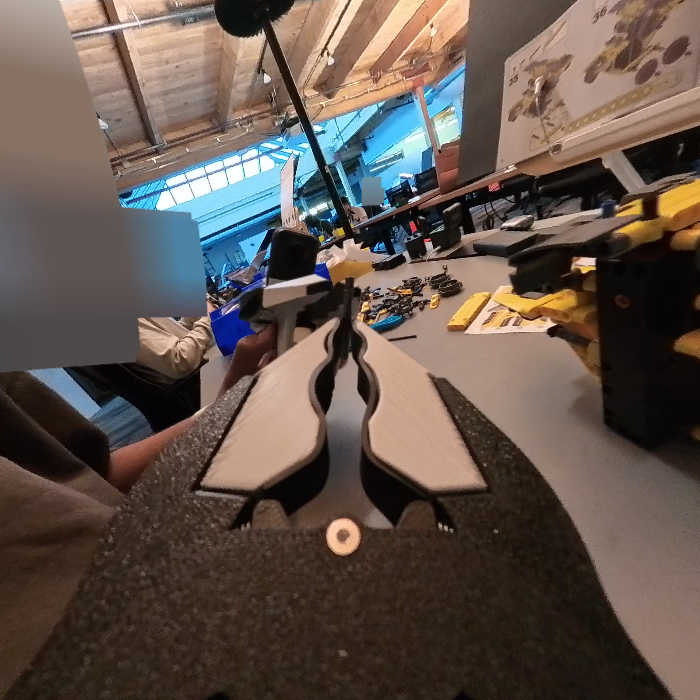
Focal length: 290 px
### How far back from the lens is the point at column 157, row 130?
Roughly 4559 millimeters

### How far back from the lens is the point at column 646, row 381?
Roughly 140 millimeters

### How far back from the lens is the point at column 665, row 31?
Roughly 241 millimeters

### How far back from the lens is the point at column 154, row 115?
Roughly 4550 millimeters

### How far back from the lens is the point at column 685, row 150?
Roughly 2393 millimeters

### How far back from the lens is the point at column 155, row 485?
Roughly 64 millimeters

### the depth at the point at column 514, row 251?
Roughly 493 millimeters

